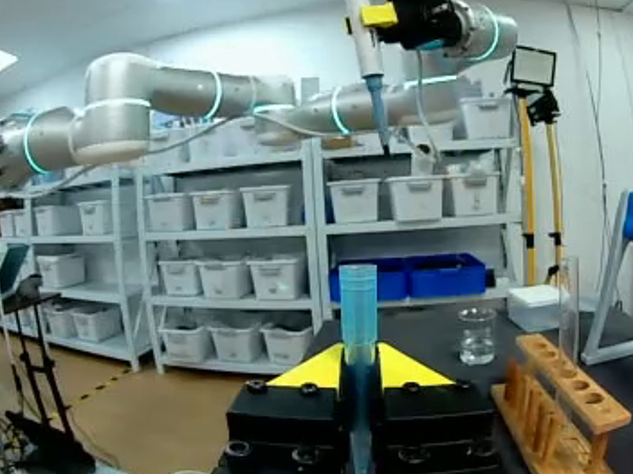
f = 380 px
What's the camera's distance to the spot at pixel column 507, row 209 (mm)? 2237 mm.
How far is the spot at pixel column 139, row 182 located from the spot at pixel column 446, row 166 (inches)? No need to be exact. 76 in.
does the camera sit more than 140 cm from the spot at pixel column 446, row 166 Yes.
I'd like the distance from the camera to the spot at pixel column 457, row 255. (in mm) 2411 mm.
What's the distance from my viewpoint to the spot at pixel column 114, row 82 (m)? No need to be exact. 0.53 m.
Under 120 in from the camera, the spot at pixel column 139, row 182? Yes.
